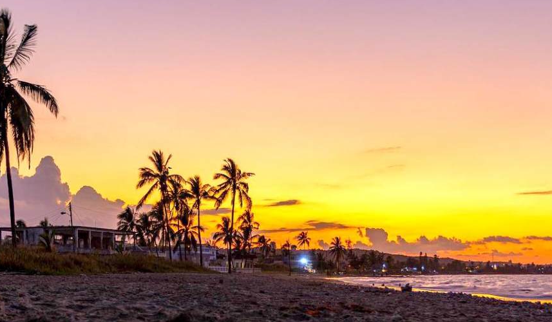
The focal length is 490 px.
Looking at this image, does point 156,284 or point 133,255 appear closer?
point 156,284

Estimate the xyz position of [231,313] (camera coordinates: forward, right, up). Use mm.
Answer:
(6954, -626, -2175)

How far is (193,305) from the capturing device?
801 cm

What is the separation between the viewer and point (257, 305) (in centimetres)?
846

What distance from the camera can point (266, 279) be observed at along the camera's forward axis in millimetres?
30987

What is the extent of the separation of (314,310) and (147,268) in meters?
26.4

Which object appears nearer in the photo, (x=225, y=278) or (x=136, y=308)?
(x=136, y=308)

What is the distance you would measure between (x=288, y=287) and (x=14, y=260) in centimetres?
1143

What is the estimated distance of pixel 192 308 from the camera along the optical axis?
7546 mm

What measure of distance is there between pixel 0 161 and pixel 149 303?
858 inches

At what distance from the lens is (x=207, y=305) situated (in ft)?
26.5

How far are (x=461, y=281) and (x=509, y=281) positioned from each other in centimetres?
674

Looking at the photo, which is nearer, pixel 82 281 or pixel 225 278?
pixel 82 281

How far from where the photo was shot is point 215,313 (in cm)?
683

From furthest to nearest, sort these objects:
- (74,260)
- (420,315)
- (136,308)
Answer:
(74,260) > (420,315) > (136,308)

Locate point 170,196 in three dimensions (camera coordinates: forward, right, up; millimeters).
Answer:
(58197, -12268, -4152)

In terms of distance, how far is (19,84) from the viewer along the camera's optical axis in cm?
2656

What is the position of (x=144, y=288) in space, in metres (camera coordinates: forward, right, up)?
(12.36, -3.26, -3.18)

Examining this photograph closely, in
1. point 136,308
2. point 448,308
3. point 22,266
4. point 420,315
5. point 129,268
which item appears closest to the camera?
point 136,308

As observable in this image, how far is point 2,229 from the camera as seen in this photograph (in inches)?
1957

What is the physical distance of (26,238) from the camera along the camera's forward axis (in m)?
56.2

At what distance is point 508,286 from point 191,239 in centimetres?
5285

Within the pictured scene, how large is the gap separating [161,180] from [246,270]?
18.8 meters
